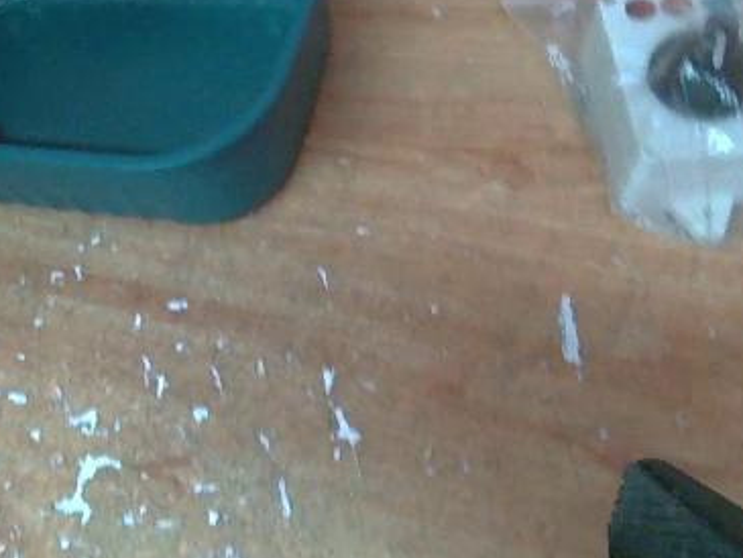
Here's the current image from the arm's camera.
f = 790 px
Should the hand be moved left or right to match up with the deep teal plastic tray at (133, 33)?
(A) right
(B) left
B
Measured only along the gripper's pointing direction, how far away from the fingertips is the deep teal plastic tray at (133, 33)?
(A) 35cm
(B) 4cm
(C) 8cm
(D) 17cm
A
